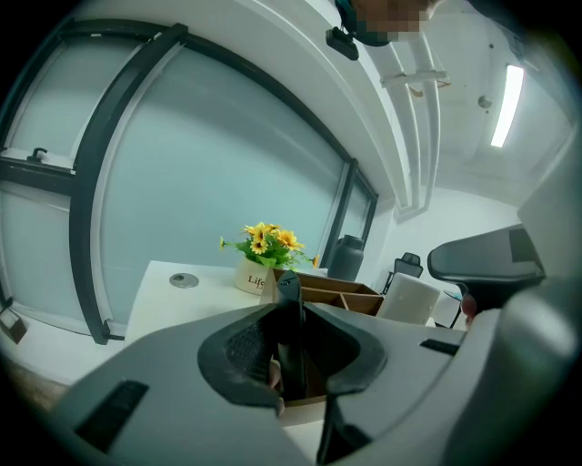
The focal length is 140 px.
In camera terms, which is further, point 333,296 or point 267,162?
point 267,162

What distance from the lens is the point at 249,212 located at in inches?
30.81

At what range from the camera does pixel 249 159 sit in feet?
2.296

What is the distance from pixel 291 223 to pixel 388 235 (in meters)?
1.647

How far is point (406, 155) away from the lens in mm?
1078

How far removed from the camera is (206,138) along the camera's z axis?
0.534 meters

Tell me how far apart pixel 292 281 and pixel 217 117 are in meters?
0.846

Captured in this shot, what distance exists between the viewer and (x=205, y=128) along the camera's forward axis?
0.512 metres

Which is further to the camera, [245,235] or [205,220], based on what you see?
[245,235]

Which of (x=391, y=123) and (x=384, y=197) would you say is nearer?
(x=391, y=123)

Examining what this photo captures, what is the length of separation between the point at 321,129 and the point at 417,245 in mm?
2534

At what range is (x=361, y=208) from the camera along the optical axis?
1.668 m

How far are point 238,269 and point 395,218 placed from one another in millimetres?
2580

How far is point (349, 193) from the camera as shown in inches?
48.18

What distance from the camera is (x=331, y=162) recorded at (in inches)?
44.09

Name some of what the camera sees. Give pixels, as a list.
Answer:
- slim black remote control (289, 327)

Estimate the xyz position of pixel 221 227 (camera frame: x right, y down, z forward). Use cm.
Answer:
(-37.1, -3.9, 69.9)

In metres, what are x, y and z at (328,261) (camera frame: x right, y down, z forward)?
(0.365, 0.257, 1.248)
